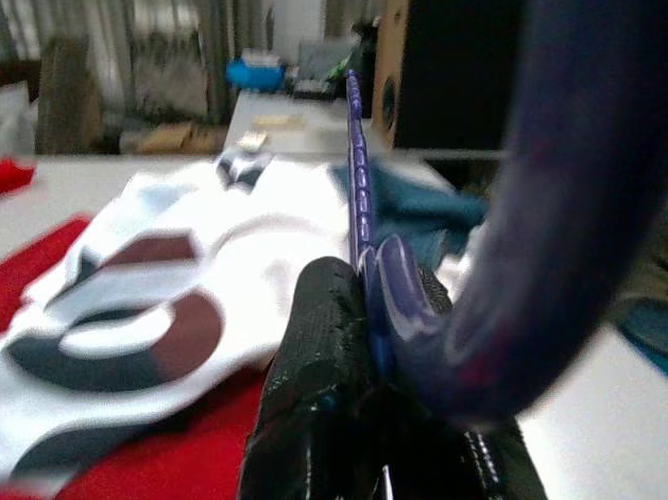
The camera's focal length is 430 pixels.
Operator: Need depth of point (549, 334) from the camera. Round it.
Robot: Its depth is about 2 inches.
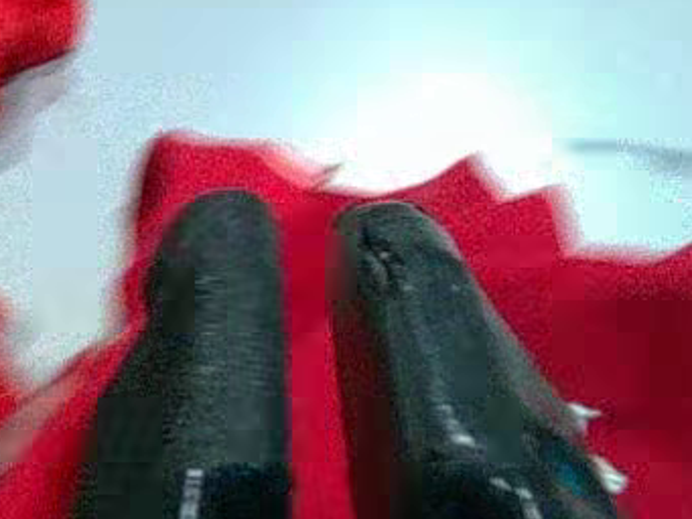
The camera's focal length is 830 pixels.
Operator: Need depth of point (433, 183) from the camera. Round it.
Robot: Its depth is about 11 inches.
